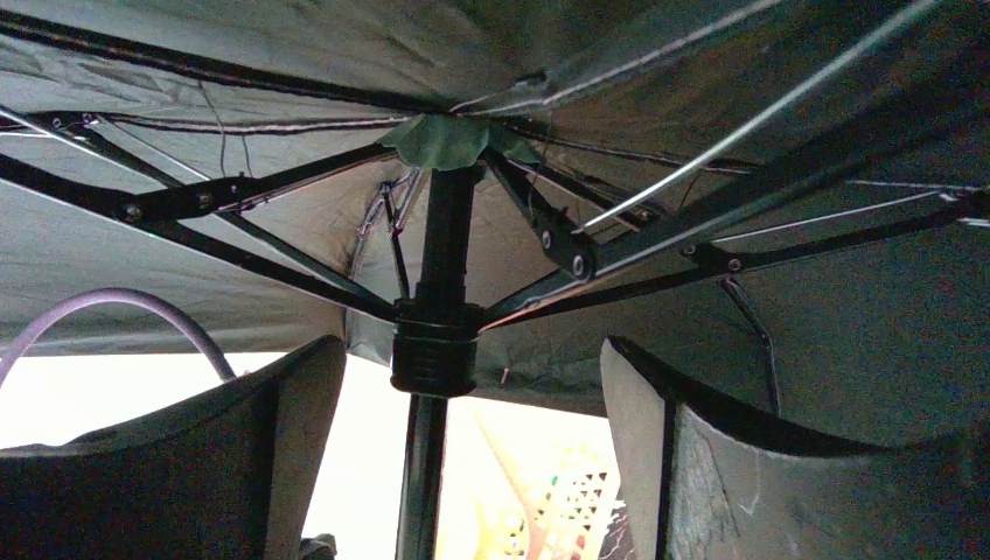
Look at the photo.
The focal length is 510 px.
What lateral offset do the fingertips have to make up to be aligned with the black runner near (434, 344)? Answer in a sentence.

The lateral offset of the black runner near (434, 344) from the gripper fingertips is 1.1 centimetres left.

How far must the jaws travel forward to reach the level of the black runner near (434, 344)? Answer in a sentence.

The forward offset of the black runner near (434, 344) from the gripper's fingertips along the approach axis is 0.6 centimetres.

